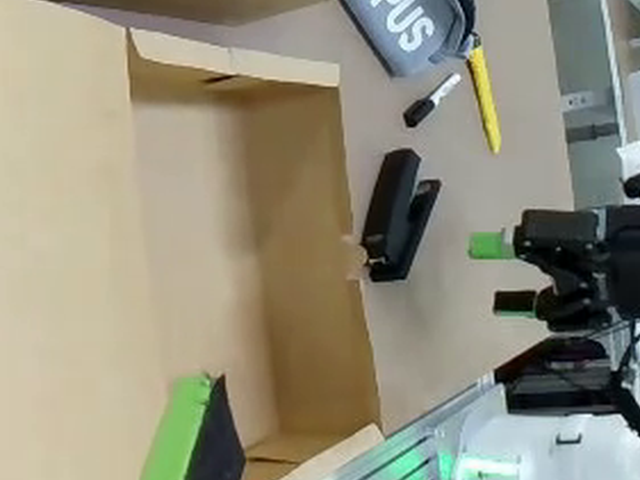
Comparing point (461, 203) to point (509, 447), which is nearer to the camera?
point (461, 203)

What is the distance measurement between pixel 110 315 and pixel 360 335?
22.5 centimetres

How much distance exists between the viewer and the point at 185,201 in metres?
0.517

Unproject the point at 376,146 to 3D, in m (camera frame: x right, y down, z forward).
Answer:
(0.049, -0.081, 0.718)

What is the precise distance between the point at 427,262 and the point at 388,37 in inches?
8.40

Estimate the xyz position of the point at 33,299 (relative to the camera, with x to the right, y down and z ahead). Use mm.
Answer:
(-104, 22, 287)

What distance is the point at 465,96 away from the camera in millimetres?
887

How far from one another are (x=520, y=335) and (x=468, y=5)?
16.44 inches

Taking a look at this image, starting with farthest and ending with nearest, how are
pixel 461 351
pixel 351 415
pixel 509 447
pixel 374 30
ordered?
pixel 509 447 → pixel 461 351 → pixel 374 30 → pixel 351 415

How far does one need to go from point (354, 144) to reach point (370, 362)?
8.88 inches

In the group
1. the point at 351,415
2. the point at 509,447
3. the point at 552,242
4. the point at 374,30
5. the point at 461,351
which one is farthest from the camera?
the point at 509,447

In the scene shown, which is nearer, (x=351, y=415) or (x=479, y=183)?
(x=351, y=415)

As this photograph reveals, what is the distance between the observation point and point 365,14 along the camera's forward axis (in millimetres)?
700

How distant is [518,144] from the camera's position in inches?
39.68

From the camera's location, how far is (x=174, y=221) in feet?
1.659

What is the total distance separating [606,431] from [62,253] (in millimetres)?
869

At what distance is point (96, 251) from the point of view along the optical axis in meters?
0.328

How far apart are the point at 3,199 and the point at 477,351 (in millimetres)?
652

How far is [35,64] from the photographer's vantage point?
29.9 cm

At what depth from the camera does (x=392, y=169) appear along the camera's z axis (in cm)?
70.6

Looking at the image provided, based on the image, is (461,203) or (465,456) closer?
(461,203)

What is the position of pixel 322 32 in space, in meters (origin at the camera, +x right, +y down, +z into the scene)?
(0.000, -0.168, 0.659)

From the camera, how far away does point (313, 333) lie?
1.794ft
